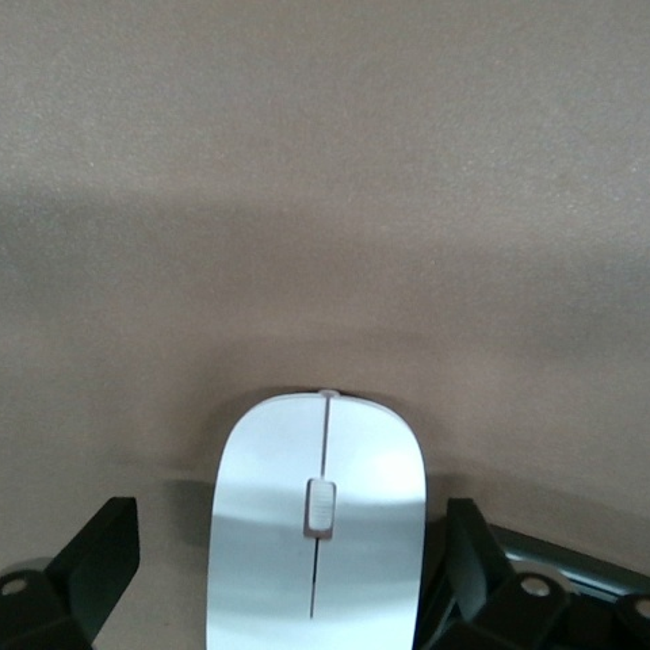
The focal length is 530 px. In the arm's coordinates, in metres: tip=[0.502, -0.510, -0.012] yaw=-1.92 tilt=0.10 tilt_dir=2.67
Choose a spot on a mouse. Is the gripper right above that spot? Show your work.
Mouse: at (318, 524)
Going straight down, the gripper lands at: (292, 529)
Error right in the image: about 0.009 m
Error up in the image: about 0.018 m
Image right, in the arm's axes = (cos(yaw), sin(yaw)) = (cos(-1.92), sin(-1.92)) = (-0.342, -0.940)
Image up, in the arm's axes = (-sin(yaw), cos(yaw)) = (0.940, -0.342)
Move = error right * image right + error up * image up = 0.009 * (-0.342, -0.940) + 0.018 * (0.940, -0.342) = (0.014, -0.015) m
Target = tip + move = (0.502, -0.510) + (0.014, -0.015) = (0.516, -0.525) m
Length of the move = sqrt(0.014^2 + (-0.015)^2) = 0.021 m
Lined up (within 0.02 m)? 0.021 >= 0.02, so no
